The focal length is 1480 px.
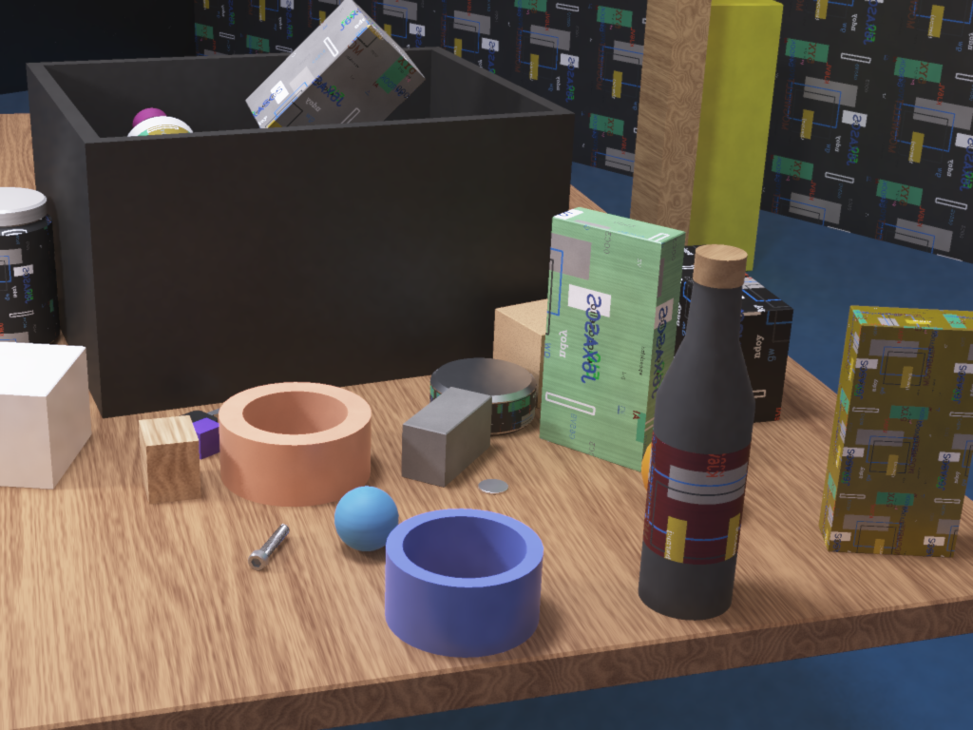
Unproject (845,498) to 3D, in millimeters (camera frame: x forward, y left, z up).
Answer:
(991, -241, -90)

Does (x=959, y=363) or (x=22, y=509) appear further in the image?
(x=22, y=509)

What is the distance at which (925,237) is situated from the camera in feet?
11.988

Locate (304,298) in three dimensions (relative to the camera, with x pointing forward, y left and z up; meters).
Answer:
(1.189, 0.147, 0.053)

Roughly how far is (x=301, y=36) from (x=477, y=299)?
3.913m

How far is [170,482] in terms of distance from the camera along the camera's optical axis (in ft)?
3.375

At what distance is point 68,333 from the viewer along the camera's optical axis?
1.277 m

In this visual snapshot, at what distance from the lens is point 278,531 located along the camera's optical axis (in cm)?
98.2

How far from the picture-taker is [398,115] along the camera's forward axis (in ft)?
4.836

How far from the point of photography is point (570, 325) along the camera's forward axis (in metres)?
1.105

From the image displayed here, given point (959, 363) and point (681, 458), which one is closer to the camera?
point (681, 458)

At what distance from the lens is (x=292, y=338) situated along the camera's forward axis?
3.928 feet

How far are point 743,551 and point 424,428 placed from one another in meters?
0.241

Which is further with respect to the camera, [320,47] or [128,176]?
[320,47]

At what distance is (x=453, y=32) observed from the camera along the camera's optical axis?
14.809 feet

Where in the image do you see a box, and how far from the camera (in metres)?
(900,433), 0.972 metres

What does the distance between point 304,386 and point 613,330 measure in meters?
0.235

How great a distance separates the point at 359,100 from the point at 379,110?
0.021 metres
